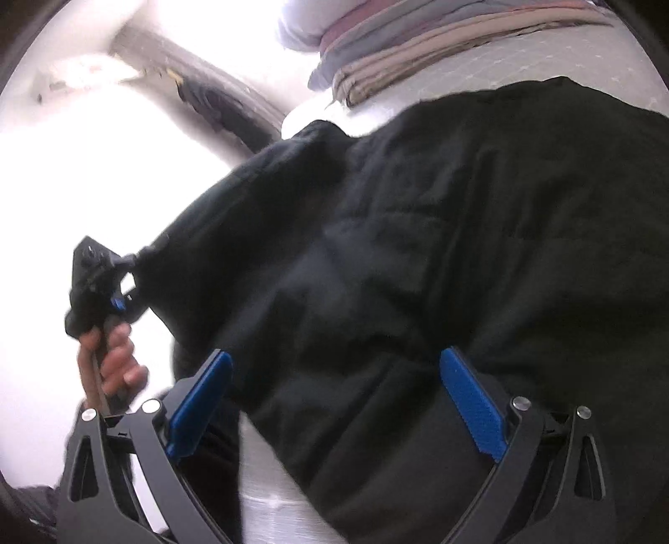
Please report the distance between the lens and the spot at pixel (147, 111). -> The spot at pixel (147, 111) sits about 1230 mm away.
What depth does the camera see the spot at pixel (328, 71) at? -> Approximately 557 mm.
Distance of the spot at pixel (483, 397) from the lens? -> It's about 69 mm away.
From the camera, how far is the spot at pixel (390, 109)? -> Estimated at 384 mm.
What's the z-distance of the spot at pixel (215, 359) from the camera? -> Depth: 97 mm.
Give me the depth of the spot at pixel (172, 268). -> 225 mm, roughly.
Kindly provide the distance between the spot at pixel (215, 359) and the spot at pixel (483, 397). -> I'd say 104 mm.
